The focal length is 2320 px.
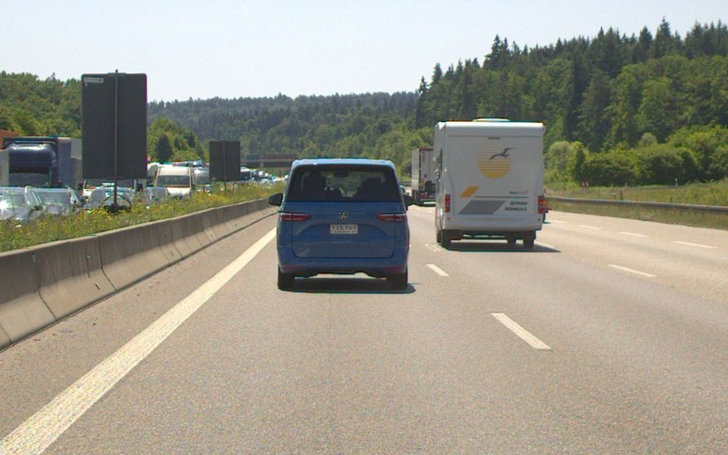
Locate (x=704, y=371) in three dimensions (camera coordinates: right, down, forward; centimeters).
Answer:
(282, 118, 1923)

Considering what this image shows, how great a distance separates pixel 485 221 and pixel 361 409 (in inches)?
1460

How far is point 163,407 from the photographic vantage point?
15.6 metres

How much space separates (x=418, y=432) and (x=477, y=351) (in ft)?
23.0

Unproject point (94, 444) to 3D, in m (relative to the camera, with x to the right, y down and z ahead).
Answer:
(-1.55, 1.24, 13.40)

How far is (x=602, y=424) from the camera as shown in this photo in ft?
48.9

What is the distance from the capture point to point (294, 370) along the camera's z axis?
18678mm

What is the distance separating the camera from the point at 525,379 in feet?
59.5

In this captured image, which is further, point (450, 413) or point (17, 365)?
point (17, 365)

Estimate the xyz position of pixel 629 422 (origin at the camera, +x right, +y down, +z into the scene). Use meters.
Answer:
(1.71, 1.24, 14.97)

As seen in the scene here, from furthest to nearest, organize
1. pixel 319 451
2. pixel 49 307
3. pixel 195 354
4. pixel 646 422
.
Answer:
1. pixel 49 307
2. pixel 195 354
3. pixel 646 422
4. pixel 319 451

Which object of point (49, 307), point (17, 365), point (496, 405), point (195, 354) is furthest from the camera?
point (49, 307)

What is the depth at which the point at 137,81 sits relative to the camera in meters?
44.6

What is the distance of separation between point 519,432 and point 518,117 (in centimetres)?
3929

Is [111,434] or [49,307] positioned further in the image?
[49,307]

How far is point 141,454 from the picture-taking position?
1305 centimetres

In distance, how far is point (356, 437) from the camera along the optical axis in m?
13.9

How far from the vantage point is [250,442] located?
13606 mm

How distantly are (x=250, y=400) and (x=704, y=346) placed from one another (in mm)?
7288

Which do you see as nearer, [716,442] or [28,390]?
[716,442]

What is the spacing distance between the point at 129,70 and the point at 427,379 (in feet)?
89.6

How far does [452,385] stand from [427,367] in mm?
1877

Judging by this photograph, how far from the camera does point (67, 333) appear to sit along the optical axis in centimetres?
2338
